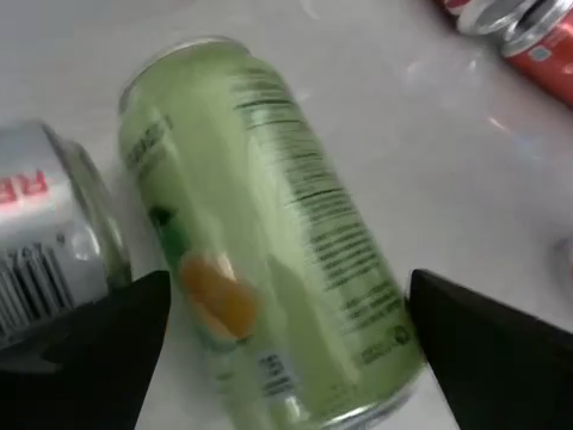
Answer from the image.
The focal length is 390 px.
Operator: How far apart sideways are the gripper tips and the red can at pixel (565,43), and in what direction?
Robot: right 0.224 metres
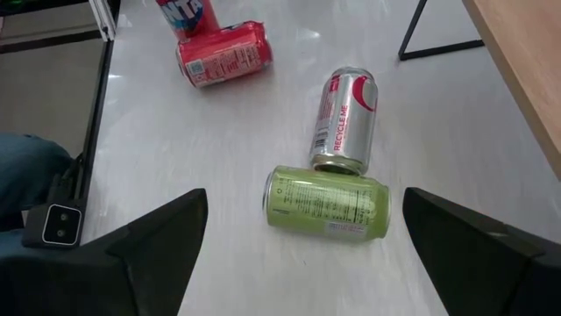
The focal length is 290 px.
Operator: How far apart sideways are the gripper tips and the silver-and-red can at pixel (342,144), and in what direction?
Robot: right 0.053 metres
